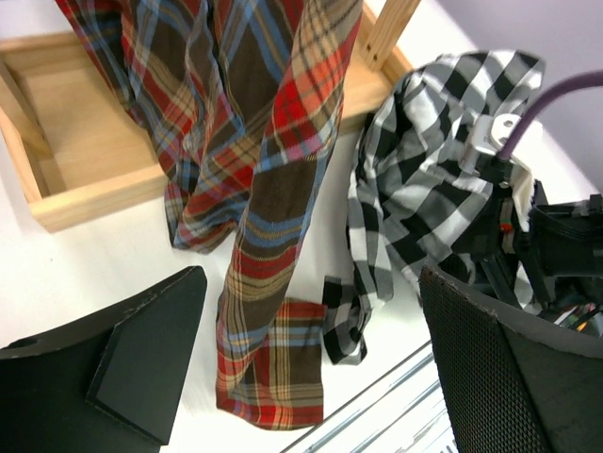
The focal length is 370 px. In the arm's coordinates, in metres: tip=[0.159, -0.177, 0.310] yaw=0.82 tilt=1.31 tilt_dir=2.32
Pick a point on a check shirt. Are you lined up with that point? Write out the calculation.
Check shirt: pixel (344, 326)
Going straight down, the gripper lands at: (259, 333)
Error right in the picture ≈ 0.102 m
Error up in the picture ≈ 0.025 m
Picture right, in the arm's axes = (cos(yaw), sin(yaw)) = (cos(0.82), sin(0.82)) = (0.682, 0.731)
Picture up, in the arm's axes = (-sin(yaw), cos(yaw)) = (-0.731, 0.682)
Move = error right × picture right + error up × picture up = 0.102 × (0.682, 0.731) + 0.025 × (-0.731, 0.682) = (0.051, 0.092) m
New position = tip + move = (0.159, -0.177) + (0.051, 0.092) = (0.210, -0.085) m
Length of the move = √(0.051² + 0.092²) = 0.105 m
Lined up (within 0.02 m)? 0.105 ≥ 0.02, so no
